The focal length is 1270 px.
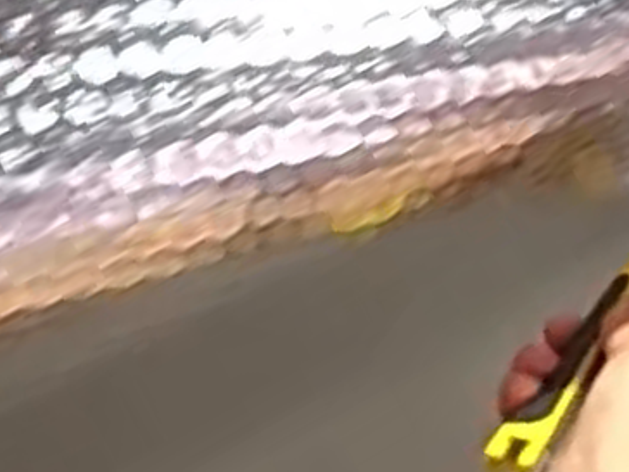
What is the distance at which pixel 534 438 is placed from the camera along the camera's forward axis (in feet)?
1.382

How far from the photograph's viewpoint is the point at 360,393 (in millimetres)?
432

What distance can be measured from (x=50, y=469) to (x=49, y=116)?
0.431 ft

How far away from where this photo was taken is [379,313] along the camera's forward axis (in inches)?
17.18

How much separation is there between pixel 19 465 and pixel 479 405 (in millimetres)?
151

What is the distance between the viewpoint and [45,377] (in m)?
0.425

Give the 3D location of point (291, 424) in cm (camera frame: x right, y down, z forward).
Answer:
(-0.7, 6.3, 43.0)

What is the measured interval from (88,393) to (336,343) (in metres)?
0.082

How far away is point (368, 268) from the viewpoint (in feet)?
1.436

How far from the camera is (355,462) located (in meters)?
0.430

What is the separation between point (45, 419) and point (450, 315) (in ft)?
0.452

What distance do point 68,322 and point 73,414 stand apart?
0.030m

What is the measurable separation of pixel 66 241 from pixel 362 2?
0.493ft

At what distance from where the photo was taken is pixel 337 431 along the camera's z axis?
431 millimetres

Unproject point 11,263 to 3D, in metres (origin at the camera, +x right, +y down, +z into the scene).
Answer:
(-0.081, 0.007, 0.351)

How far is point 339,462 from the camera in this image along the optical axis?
0.430 metres

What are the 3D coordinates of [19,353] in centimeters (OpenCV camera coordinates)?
(-9.5, 3.8, 42.5)

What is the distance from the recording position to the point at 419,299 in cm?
43.9
